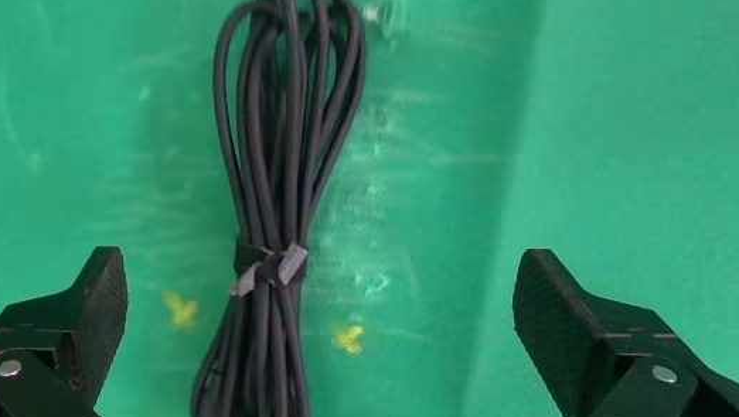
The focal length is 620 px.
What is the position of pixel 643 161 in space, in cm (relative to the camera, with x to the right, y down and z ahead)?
(9.3, -1.6, 22.7)

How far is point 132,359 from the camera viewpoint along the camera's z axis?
0.229 metres

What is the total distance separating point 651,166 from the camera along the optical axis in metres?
0.228

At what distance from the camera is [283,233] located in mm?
199

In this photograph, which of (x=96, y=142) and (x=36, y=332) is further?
(x=96, y=142)

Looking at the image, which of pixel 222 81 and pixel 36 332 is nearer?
pixel 36 332

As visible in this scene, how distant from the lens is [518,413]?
0.790ft

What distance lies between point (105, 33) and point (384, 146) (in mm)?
106

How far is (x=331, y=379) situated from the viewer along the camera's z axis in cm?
23.5

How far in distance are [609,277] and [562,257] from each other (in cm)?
1.8

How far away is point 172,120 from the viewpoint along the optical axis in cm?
21.5

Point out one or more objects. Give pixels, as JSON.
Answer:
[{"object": "data cable", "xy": [279, 222]}]

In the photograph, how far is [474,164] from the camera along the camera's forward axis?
224 mm

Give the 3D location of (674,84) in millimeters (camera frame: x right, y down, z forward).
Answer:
(102, -42, 224)

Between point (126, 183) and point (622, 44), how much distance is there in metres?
0.179

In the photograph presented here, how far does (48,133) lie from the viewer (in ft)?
0.698

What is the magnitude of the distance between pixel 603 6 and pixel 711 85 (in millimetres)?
46
